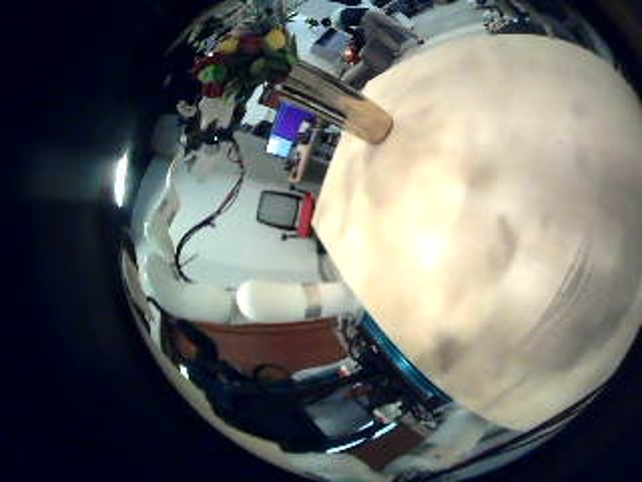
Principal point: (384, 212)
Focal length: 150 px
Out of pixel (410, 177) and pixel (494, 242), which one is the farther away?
Pixel (410, 177).

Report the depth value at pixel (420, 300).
22.4 centimetres.

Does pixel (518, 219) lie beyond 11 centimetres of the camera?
Yes.

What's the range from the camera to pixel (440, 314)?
19.3 centimetres.

